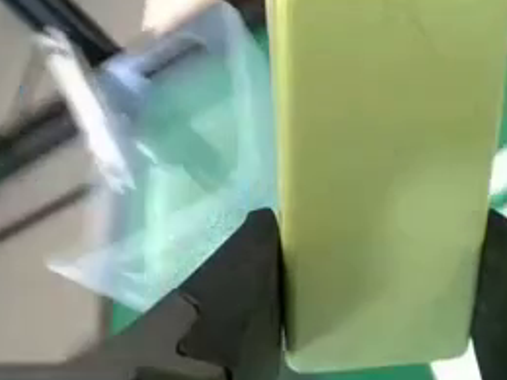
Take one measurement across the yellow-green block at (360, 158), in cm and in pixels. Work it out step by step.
Physical size ≈ 3.0 cm
Opposite edges: (278, 160), (494, 155)
Size in pixels = √((494 − 278)² + (160 − 155)²) = 216 px
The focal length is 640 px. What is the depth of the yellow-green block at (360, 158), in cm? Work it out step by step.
Depth = focal length × physical size / size in pixels = 640 × 3.0 / 216 = 8.9 cm
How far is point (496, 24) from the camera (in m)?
0.08
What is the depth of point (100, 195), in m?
0.48
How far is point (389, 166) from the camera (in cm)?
8.9
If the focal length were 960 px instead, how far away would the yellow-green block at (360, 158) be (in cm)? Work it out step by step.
Depth = focal length × physical size / size in pixels = 960 × 3.0 / 216 = 13.3 cm
